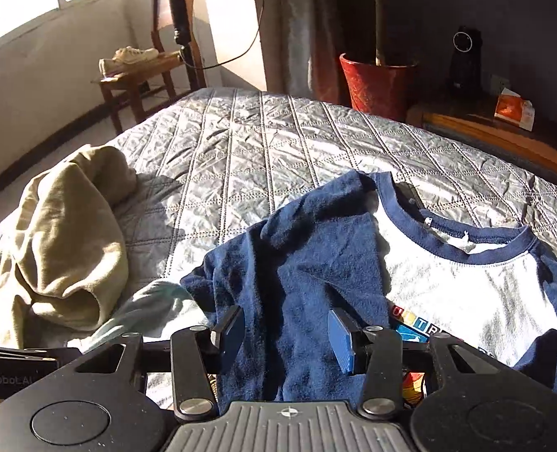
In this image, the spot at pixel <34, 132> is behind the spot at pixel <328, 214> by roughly 133.6 centimetres.
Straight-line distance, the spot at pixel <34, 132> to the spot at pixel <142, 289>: 225.0 centimetres.
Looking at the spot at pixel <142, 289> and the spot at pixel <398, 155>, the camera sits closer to the spot at pixel <142, 289>.
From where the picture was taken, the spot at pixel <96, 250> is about 25.8 centimetres away.
